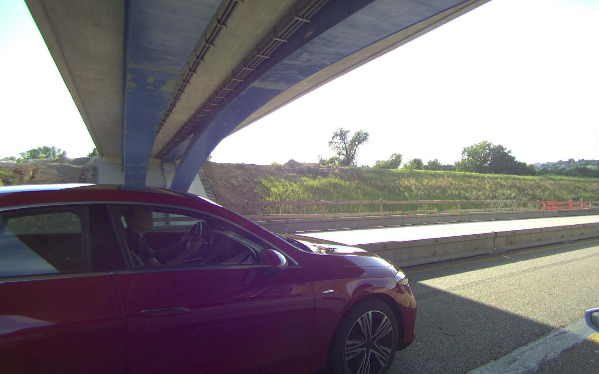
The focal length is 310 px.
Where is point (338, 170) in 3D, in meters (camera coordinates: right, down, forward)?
(7.24, -3.58, 61.32)

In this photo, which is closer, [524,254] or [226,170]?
[524,254]

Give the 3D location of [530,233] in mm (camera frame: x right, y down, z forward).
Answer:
(6540, 1231, 8783)

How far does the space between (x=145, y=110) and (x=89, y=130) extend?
13248 mm

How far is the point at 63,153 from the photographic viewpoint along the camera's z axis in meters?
47.2

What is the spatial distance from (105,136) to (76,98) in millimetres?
14085

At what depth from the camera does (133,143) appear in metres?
24.5

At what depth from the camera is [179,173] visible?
113 feet

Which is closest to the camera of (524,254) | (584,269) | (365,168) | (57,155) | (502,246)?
(584,269)

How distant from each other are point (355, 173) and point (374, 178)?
160 inches

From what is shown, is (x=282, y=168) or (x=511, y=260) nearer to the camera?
(x=511, y=260)

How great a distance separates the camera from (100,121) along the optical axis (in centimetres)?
2449

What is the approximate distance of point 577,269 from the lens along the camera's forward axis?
5880 millimetres

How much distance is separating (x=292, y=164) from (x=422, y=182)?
30.8m

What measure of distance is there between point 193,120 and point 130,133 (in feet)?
14.6

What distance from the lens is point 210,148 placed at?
28.4 m

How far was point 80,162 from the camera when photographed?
139ft

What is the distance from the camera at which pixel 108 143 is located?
34907 millimetres

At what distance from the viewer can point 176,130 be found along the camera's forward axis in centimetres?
2861

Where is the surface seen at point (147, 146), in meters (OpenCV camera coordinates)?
(-12.91, -3.43, 25.72)

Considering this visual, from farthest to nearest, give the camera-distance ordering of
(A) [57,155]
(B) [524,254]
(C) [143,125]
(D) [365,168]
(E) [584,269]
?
(D) [365,168] > (A) [57,155] > (C) [143,125] > (B) [524,254] > (E) [584,269]

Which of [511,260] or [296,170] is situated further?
[296,170]

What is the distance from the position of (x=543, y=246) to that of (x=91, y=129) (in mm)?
32228
